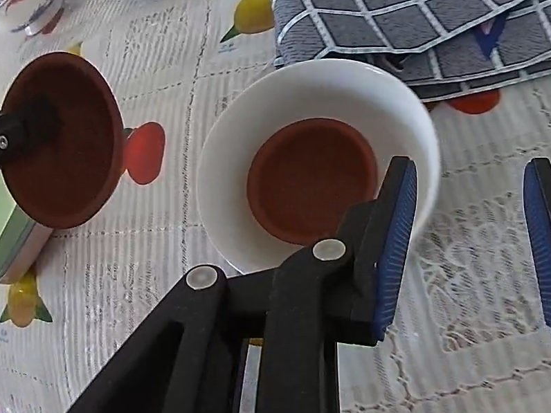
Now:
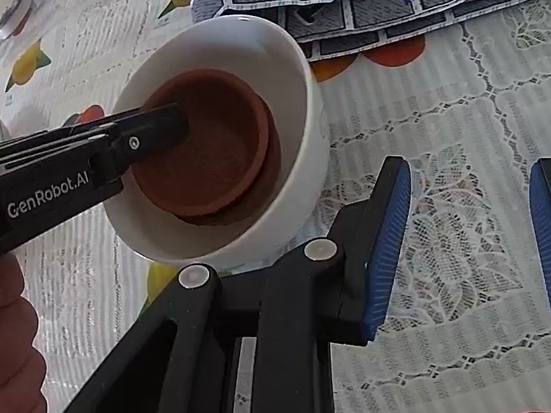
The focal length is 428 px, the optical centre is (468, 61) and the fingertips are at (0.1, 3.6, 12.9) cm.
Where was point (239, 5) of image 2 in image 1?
[341, 49]
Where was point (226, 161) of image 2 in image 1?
[336, 196]
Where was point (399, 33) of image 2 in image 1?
[480, 85]
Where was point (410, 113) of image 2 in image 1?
[491, 156]
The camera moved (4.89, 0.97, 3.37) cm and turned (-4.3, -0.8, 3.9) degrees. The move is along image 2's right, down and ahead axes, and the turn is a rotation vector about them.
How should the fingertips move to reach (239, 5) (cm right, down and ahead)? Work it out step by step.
Match in image 1: (341, 49)
Lens distortion: too large to triangulate
Estimated depth ≈ 19.3 cm
Right of the camera ≈ -11.6 cm
Down from the camera ≈ -2.8 cm
Offset = (right, down, depth) - fingertips = (-11.6, -2.8, 19.3) - (0.1, 3.6, 12.9) = (-11.7, -6.4, 6.4) cm
Between the fingers? no
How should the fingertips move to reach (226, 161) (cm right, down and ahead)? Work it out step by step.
Match in image 1: (336, 196)
Lens distortion: too large to triangulate
Estimated depth ≈ 16.0 cm
Right of the camera ≈ -10.5 cm
Down from the camera ≈ 4.3 cm
Offset = (right, down, depth) - fingertips = (-10.5, 4.3, 16.0) - (0.1, 3.6, 12.9) = (-10.6, 0.7, 3.1) cm
Between the fingers? no
